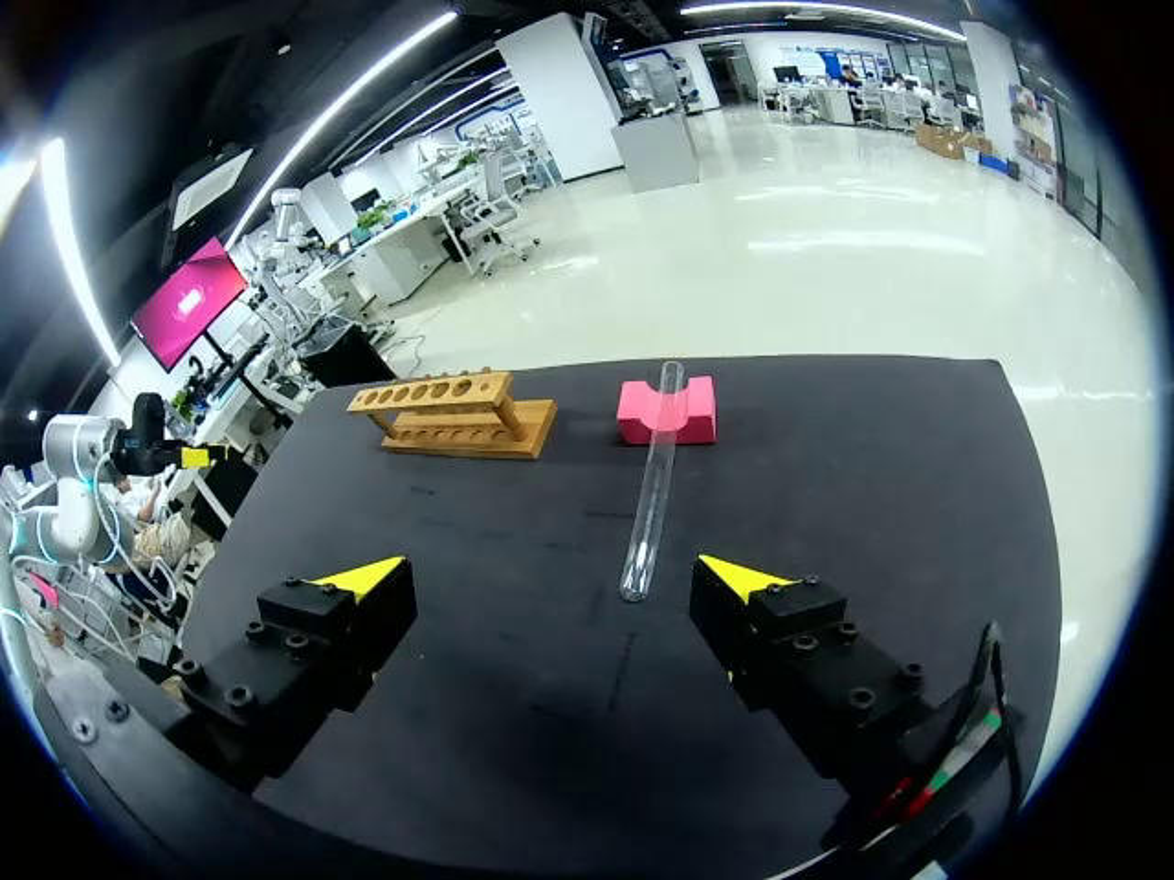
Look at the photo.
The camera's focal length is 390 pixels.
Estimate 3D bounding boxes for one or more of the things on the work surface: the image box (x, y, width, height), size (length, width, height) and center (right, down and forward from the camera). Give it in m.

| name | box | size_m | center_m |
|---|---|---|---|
| pink block | [616, 376, 99, 70] | [0.080, 0.041, 0.039] | [0.070, -0.022, 0.326] |

